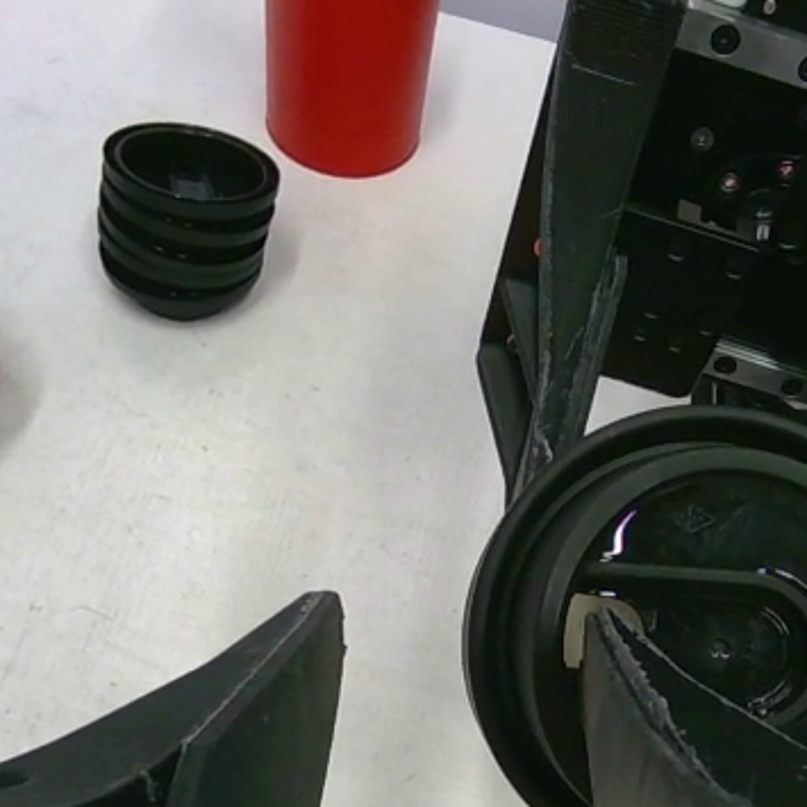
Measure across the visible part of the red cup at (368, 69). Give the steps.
Real span ≈ 10.0 cm
Edges: (269, 69), (428, 69)
Apparent span = 428 − 269 = 159 px
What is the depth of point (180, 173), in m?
0.493
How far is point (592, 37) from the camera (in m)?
0.180
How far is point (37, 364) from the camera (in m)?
0.478
